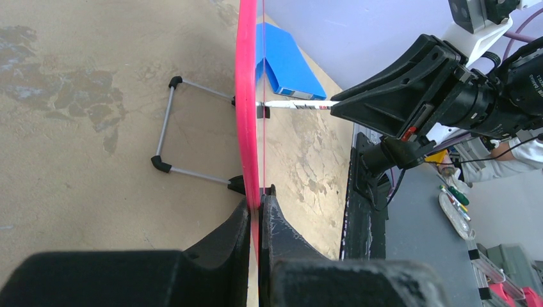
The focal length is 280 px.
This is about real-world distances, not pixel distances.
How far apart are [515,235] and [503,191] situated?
212 mm

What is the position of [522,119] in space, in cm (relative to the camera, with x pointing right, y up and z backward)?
(26.7, 4.0, -29.4)

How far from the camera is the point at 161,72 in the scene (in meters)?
0.40

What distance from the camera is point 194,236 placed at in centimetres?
32.0

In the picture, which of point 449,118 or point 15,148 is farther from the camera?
point 449,118

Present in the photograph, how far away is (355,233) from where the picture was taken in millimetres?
511

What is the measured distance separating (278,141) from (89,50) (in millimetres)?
307

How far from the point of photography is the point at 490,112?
0.29 metres

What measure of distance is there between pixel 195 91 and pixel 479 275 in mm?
905

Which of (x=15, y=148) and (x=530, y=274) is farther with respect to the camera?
(x=530, y=274)

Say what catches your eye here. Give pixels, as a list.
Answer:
- wire stand (170, 103)

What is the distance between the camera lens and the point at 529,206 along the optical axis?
4.097 ft

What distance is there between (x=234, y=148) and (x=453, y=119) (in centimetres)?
28.8

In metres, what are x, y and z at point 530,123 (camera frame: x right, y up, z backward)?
(0.277, 0.035, -0.296)

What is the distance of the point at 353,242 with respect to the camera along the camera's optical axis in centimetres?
49.5

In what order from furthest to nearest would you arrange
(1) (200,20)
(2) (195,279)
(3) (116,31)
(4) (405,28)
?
(4) (405,28), (1) (200,20), (3) (116,31), (2) (195,279)

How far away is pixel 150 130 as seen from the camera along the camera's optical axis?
0.35m

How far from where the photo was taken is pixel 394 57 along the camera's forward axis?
745 millimetres
